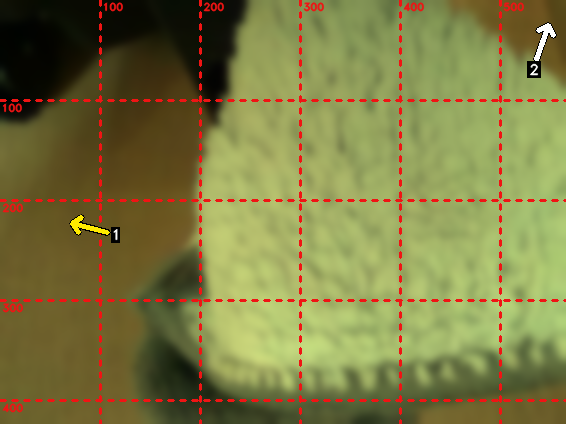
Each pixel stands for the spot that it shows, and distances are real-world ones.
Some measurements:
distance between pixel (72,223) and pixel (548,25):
0.551 m
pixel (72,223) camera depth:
0.492 m
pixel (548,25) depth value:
0.533 m
